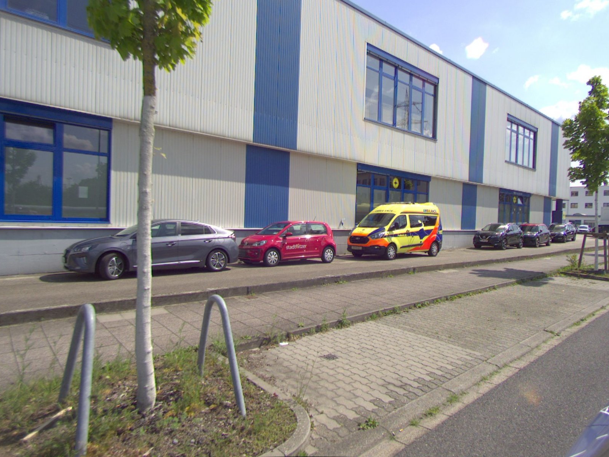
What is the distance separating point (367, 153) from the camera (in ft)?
56.8

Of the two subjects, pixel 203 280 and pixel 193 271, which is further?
pixel 193 271

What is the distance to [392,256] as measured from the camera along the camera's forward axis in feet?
49.5

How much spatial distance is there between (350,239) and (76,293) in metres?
10.7

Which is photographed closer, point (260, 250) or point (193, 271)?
point (193, 271)

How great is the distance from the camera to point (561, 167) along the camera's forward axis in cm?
3470

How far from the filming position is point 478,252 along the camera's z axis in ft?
64.2

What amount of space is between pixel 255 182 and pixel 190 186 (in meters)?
2.53

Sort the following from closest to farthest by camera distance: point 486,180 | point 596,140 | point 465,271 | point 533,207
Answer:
point 465,271, point 596,140, point 486,180, point 533,207

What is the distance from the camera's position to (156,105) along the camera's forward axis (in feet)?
8.53

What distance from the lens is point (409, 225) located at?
632 inches

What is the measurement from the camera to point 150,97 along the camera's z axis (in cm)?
255

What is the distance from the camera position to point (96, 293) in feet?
23.7

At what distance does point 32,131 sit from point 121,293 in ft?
36.8

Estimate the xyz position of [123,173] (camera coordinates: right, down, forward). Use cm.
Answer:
(-526, -155, 1106)

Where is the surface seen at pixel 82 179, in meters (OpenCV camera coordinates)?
(-6.12, -1.29, 10.49)

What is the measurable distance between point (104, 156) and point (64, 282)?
3919mm

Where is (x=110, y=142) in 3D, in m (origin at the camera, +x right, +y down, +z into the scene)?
(-5.53, -2.36, 10.83)

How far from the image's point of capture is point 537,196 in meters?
31.9

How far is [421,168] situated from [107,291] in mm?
16748

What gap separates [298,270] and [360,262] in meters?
3.53

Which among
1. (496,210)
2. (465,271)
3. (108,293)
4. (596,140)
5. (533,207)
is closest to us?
(108,293)

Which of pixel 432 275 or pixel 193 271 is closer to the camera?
pixel 432 275
